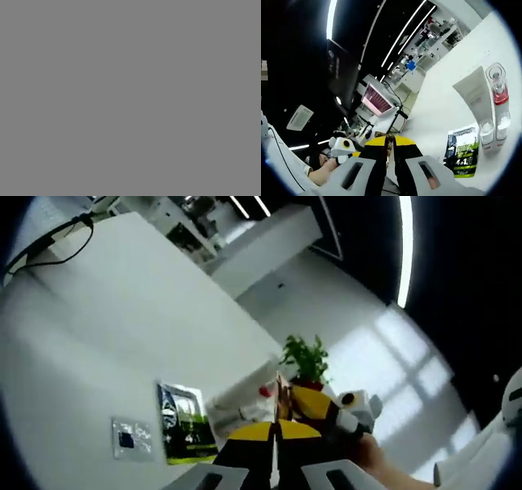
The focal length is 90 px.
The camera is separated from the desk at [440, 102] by 0.41 m.
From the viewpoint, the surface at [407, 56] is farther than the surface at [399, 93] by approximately 1.41 m.
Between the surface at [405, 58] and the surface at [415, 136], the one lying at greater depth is the surface at [405, 58].
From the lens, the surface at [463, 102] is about 0.26 m away.
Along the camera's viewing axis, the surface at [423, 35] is 3.69 m out.
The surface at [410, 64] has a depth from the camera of 2.64 m.
